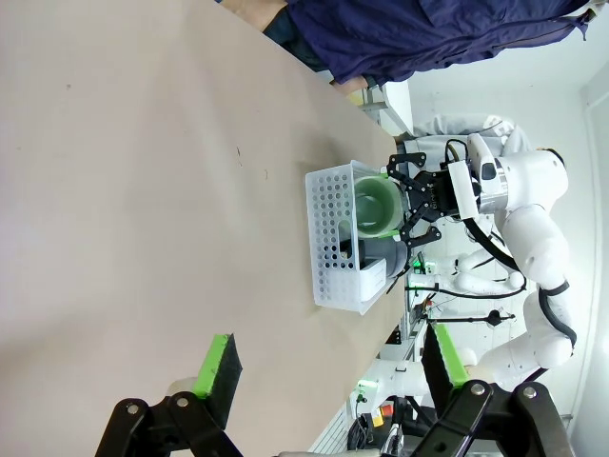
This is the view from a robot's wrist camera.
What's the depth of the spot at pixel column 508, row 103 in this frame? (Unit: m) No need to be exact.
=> It's roughly 2.95 meters from the lens.
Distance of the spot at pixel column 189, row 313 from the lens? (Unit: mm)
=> Around 282 millimeters.
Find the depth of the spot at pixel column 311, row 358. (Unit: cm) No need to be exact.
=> I'd estimate 49 centimeters.
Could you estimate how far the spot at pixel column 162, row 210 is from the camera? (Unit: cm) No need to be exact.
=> It's about 26 centimeters away.
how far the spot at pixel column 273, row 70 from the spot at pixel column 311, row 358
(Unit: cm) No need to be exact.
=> Just about 41 centimeters.
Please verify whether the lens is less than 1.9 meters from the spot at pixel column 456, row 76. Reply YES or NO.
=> NO
